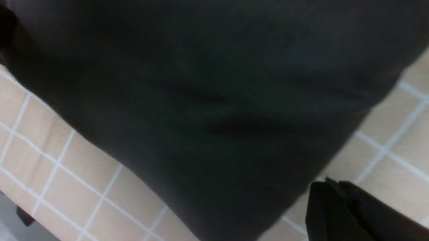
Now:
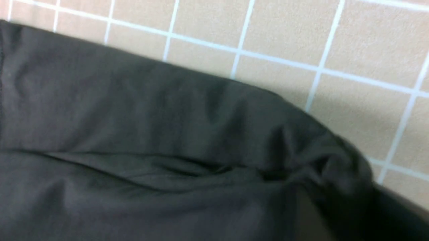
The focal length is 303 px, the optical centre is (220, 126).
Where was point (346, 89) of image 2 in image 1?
out of view
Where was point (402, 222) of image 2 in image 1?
on the gripper
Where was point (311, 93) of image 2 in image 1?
out of view
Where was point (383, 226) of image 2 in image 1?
on the gripper
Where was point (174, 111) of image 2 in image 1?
out of view
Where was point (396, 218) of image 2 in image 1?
on the gripper
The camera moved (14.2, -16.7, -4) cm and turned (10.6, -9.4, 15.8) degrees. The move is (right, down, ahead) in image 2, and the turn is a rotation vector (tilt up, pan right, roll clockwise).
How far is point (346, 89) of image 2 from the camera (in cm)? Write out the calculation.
Same point in image 1: out of view, so can't triangulate
Estimated depth ≈ 15.0 cm
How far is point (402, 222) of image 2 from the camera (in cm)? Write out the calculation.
Same point in image 1: it moves with the camera, so can't triangulate
Estimated depth ≈ 8.5 cm
